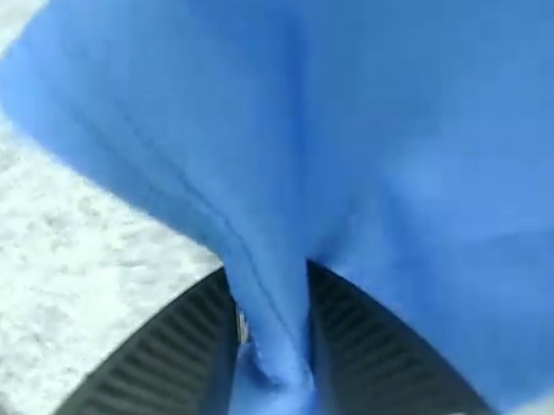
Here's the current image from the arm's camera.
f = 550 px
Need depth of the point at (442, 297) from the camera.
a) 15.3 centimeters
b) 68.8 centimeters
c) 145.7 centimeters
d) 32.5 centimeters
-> a
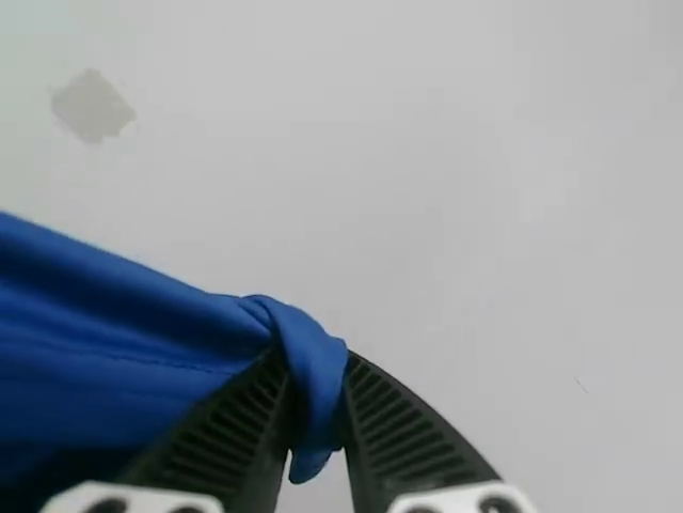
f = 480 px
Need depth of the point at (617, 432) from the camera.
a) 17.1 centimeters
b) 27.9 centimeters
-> b
